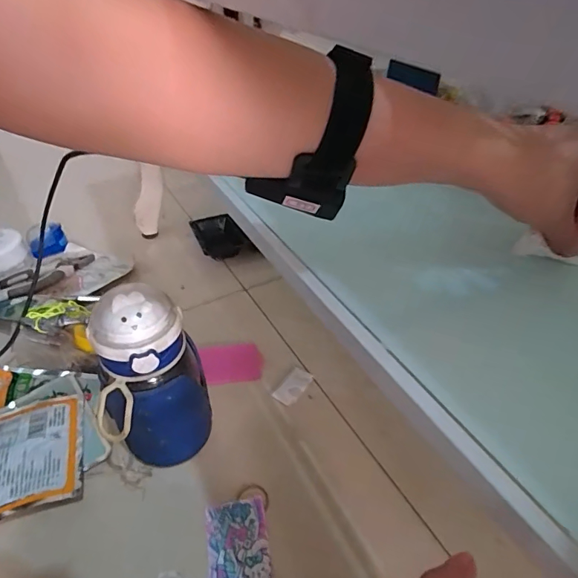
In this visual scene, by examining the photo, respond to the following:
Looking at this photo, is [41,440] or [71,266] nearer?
[41,440]

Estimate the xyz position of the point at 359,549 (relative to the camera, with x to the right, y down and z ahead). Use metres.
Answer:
(0.062, 0.227, 0.359)

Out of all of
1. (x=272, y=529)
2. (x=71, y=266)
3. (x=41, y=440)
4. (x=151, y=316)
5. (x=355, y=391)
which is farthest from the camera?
(x=71, y=266)

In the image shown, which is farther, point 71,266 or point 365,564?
point 71,266

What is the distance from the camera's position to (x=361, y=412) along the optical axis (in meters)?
0.476

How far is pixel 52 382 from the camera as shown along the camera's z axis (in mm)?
475

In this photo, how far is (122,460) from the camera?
41.8cm

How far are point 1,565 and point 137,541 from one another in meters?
0.116

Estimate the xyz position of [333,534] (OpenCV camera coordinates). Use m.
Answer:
(0.040, 0.221, 0.370)

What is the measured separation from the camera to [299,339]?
55.9 centimetres

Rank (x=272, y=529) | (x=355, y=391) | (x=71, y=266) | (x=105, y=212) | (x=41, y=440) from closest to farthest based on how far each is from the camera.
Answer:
(x=272, y=529) < (x=41, y=440) < (x=355, y=391) < (x=71, y=266) < (x=105, y=212)

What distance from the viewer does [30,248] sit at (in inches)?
27.62

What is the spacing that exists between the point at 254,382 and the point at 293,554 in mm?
198

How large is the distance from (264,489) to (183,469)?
0.085 metres

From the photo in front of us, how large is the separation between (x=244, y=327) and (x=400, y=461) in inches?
10.54

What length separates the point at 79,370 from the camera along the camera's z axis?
48.6 cm

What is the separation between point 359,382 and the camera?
504 millimetres

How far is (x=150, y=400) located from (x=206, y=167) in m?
0.201

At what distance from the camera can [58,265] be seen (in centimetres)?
64.4

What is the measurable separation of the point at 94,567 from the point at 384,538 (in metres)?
0.256

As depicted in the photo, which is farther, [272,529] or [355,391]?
[355,391]

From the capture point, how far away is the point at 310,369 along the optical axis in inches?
20.45

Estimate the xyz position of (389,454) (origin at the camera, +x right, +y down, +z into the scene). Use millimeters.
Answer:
(103, 170, 432)
